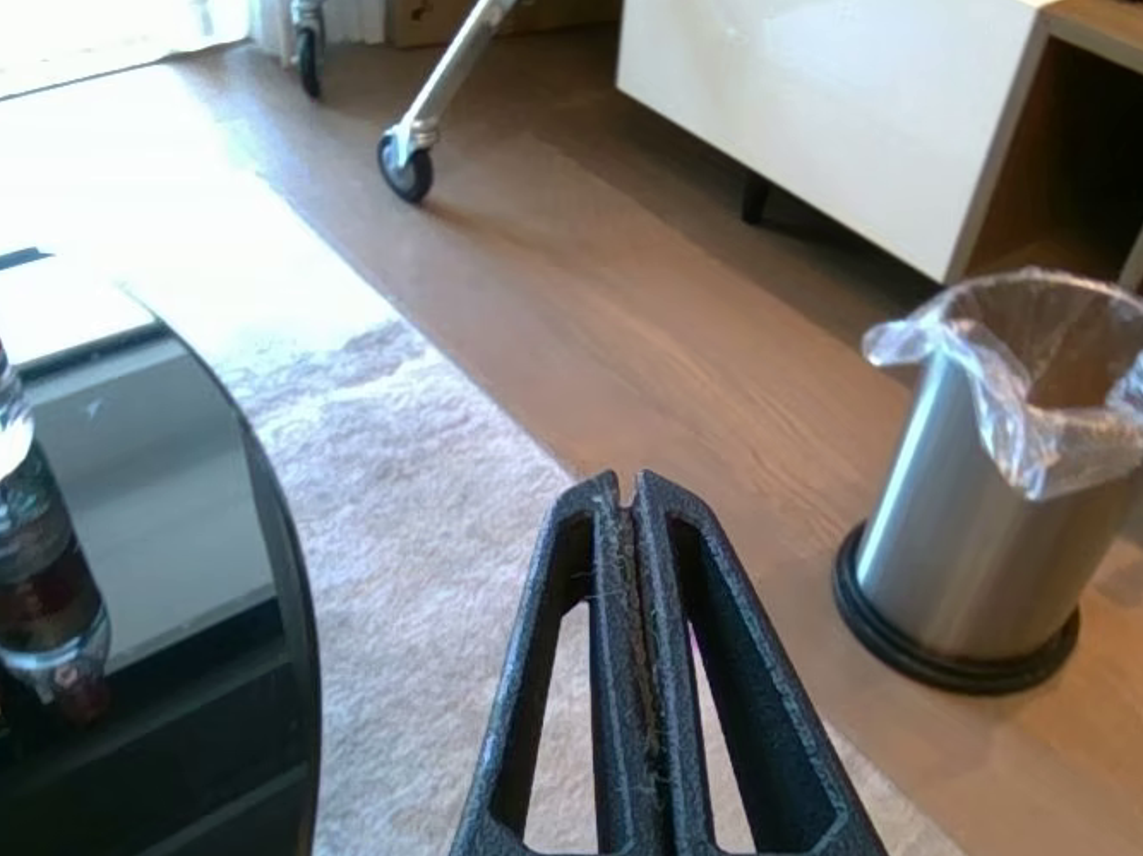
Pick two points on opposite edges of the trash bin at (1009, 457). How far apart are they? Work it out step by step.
Physical span ~ 37.0 cm
Edges: (923, 681), (1079, 277)
Apparent span = sqrt((1079 - 923)**2 + (681 - 277)**2) = 433 px
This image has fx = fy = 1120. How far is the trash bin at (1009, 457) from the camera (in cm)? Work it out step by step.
Depth = focal length * physical span / apparent span = 1120 * 37.0 / 433 = 95.7 cm
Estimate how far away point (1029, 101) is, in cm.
110.8
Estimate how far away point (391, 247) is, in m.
1.526
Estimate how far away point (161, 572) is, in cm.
48.6
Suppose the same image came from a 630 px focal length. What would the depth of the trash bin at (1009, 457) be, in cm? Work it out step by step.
Depth = focal length * physical span / apparent span = 630 * 37.0 / 433 = 53.8 cm
